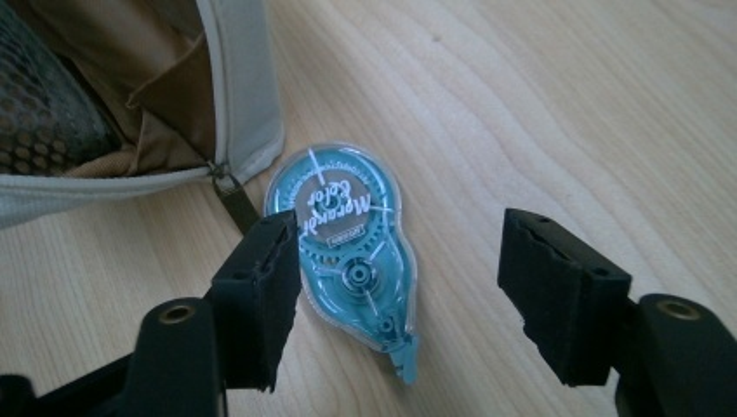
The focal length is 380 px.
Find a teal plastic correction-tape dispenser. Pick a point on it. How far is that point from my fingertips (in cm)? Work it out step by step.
Where the fingertips would meet: at (397, 230), depth ≈ 11.2 cm
Teal plastic correction-tape dispenser: at (348, 252), depth ≈ 13.8 cm
Ahead = object depth − fingertip depth = 13.8 − 11.2 = 2.6 cm
Right of the fingertips ≈ -1.6 cm
Down from the fingertips ≈ 1.0 cm
Total distance = √(ahead² + right² + down²) = √(2.6² + (-1.6)² + 1.0²) = 3.2 cm
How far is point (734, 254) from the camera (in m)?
0.15
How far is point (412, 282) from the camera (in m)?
0.14
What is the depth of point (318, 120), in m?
0.17
